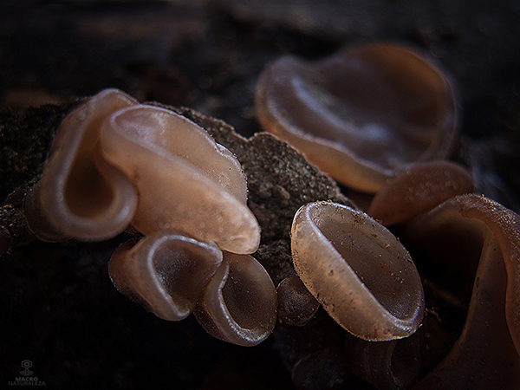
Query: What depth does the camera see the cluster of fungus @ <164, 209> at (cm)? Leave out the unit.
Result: 6.6
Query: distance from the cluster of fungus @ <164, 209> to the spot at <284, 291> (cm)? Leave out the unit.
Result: 2.2
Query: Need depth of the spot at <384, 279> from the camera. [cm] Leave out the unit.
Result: 7.3
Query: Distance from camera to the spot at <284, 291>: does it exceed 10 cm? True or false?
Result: False.
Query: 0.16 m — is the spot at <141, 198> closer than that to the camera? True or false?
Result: True.
